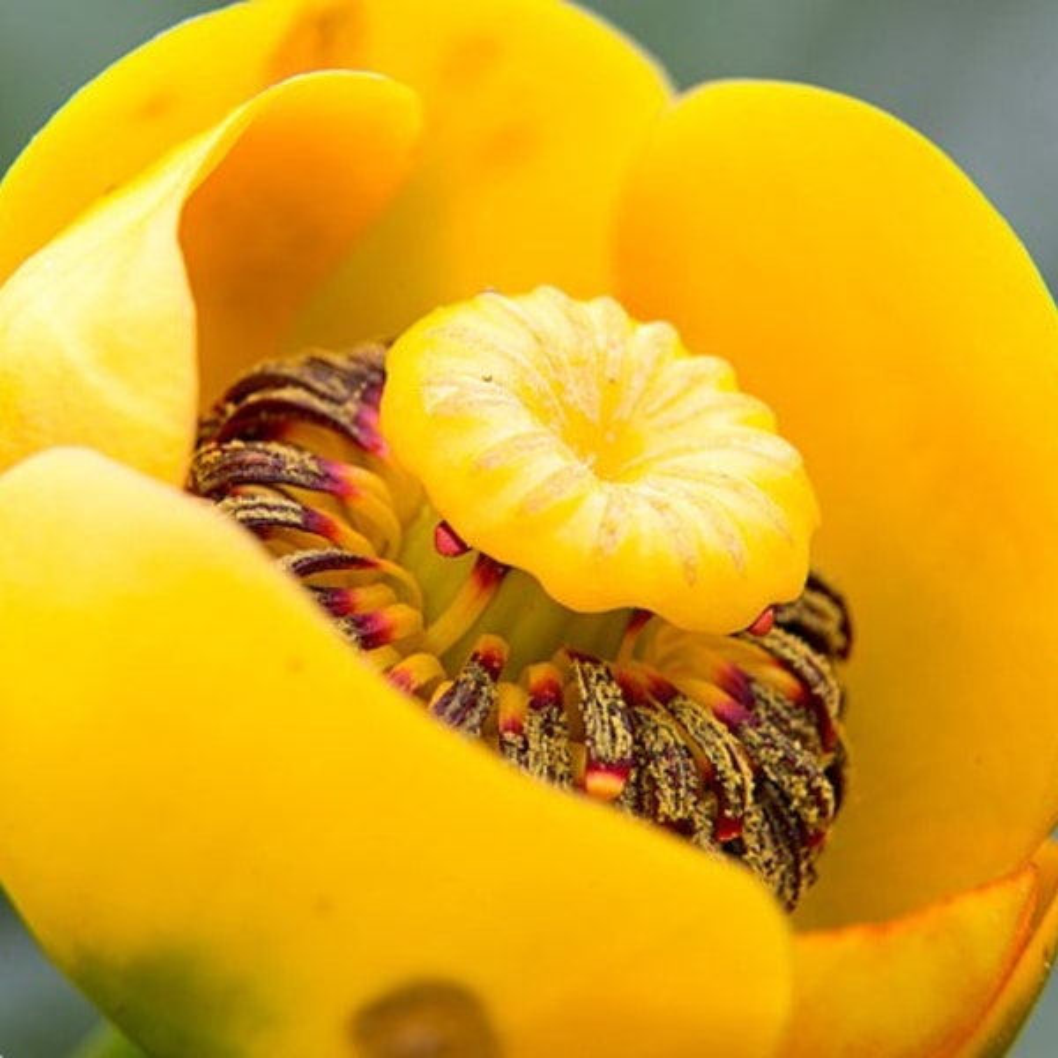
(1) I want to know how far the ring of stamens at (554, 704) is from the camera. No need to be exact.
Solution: 122 millimeters from the camera.
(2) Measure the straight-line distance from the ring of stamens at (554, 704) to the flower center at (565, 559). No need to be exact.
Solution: 5 millimeters or so.
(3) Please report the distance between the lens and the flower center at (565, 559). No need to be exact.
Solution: Roughly 119 millimeters from the viewpoint.
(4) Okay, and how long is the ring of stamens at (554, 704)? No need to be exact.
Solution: It's about 23 millimeters long.
